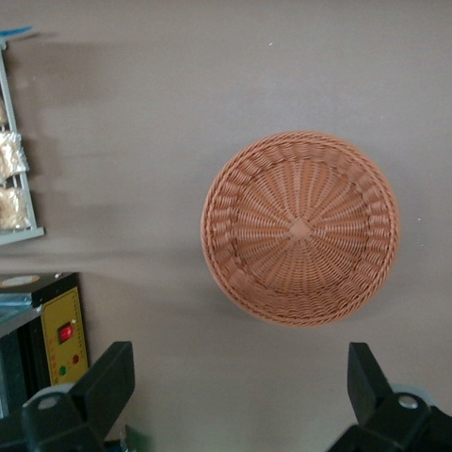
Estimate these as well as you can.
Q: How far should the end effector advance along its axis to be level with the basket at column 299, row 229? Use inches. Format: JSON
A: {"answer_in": 16.9}
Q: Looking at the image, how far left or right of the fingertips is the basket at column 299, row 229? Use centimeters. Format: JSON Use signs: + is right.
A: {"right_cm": 6.1}
